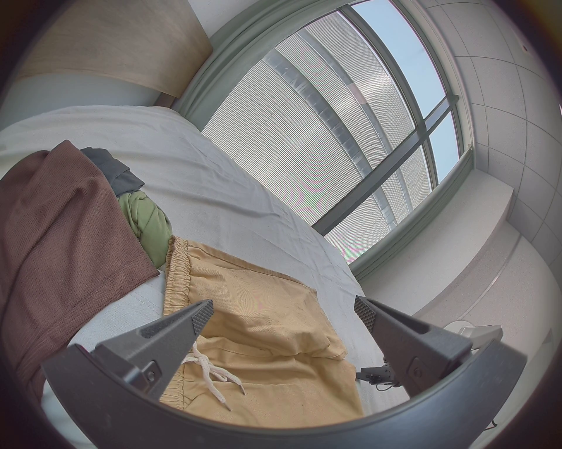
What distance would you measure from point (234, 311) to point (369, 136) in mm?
1574

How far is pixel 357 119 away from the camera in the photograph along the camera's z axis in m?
1.038

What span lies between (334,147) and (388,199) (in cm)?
86.3

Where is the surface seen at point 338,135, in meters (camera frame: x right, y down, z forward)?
(0.471, -0.733, 1.095)

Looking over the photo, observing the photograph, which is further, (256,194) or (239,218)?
(256,194)

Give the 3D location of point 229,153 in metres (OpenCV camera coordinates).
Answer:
(-0.376, -0.518, 1.019)

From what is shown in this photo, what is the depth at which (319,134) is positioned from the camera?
3.506ft

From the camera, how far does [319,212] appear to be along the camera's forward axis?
4.903 ft

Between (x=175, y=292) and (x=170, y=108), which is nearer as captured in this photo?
(x=175, y=292)

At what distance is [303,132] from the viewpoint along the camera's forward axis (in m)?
1.041

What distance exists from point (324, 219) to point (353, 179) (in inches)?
19.18

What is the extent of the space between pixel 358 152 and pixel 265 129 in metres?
0.844

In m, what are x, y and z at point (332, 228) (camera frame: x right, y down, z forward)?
(0.508, 0.035, 1.480)

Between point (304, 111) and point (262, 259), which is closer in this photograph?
point (262, 259)

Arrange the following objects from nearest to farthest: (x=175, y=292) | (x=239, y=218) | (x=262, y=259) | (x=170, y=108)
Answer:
1. (x=175, y=292)
2. (x=262, y=259)
3. (x=239, y=218)
4. (x=170, y=108)

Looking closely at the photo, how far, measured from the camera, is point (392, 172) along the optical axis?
48.59 inches

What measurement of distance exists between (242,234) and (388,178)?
5.098ft

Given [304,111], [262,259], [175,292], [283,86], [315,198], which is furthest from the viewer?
[315,198]

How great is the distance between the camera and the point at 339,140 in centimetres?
112.0

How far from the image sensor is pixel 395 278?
1607 mm

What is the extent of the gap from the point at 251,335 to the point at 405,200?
6.752ft

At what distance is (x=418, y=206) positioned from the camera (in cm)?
146.1

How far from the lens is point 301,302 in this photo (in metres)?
0.354
